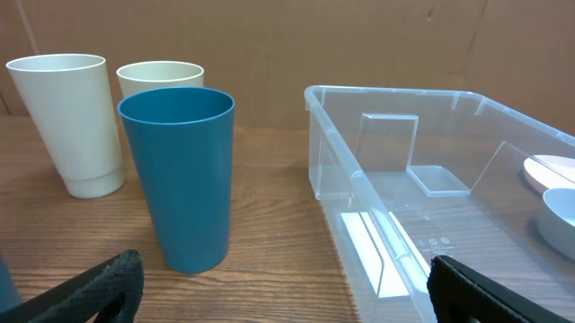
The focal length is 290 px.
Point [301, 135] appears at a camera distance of 59.3 cm.
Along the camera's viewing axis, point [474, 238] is 35.9 cm out.
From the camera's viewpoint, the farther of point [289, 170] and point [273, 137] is point [273, 137].
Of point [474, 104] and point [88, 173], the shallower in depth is point [88, 173].
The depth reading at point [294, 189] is 42.8 cm.
